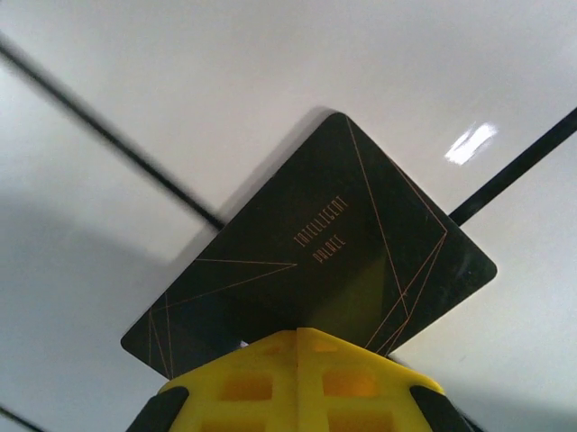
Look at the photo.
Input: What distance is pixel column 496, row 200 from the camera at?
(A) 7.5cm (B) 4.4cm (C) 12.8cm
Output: A
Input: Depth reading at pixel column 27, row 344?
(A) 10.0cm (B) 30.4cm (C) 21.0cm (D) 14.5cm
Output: A
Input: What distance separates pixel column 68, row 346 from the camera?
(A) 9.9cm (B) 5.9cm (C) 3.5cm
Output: A
